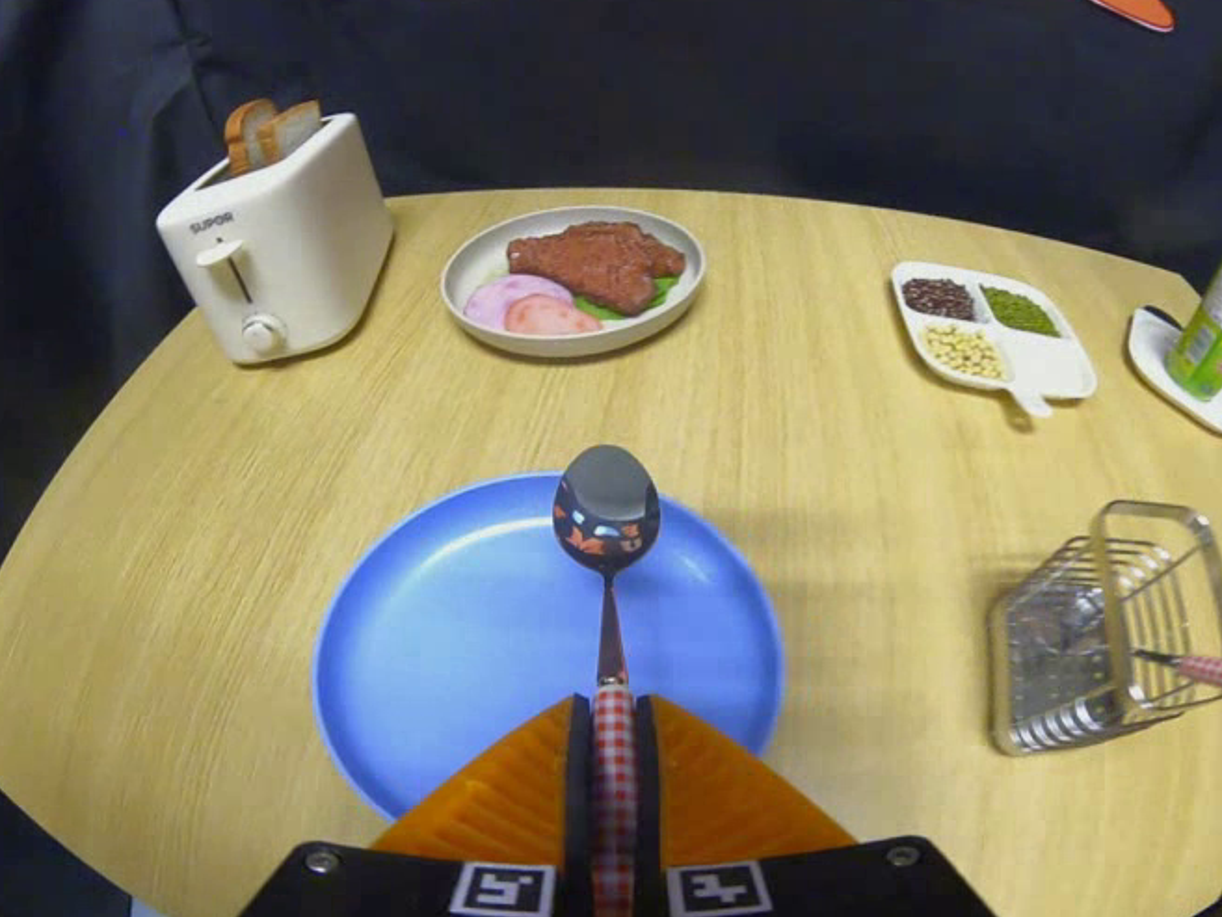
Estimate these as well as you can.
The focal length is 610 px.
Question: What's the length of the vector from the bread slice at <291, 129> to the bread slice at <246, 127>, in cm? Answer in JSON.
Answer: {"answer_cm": 4.1}

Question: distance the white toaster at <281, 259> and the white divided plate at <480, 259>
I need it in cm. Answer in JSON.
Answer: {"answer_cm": 17.3}

